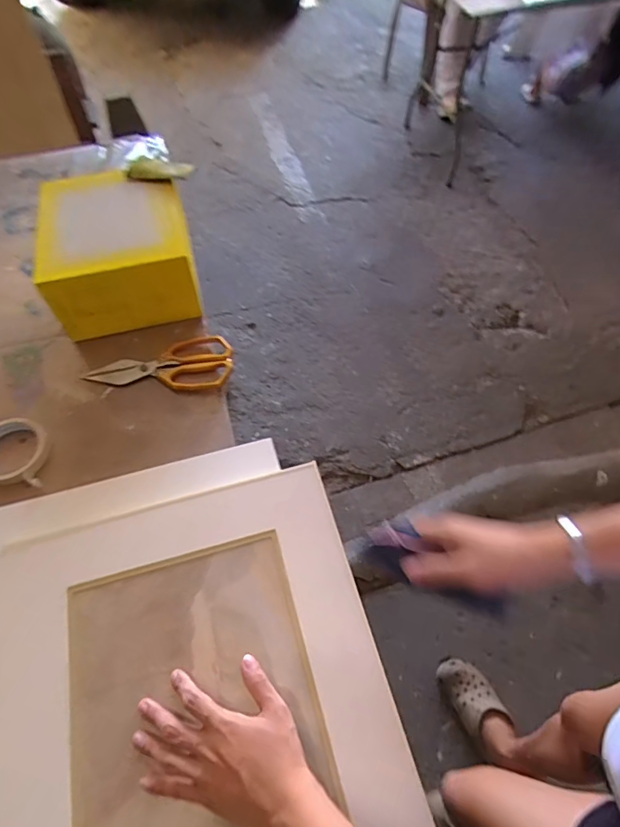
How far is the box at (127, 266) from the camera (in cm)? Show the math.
Edge pixels: (114, 170), (114, 335)
Physical span parallel to the image plane ≈ 27.3 cm
Span in pixels = 335 - 170 = 165 px
Focal length ≈ 460 px
Distance = focal length × physical span / span in pixels = 460 × 27.3 / 165 = 76.1 cm
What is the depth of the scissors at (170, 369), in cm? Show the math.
Edge pixels: (82, 378), (233, 348)
Physical span parallel to the image plane ≈ 23.6 cm
Span in pixels = √((233 - 82)² + (378 - 348)²) = 154 px
Distance = focal length × physical span / span in pixels = 460 × 23.6 / 154 = 70.5 cm
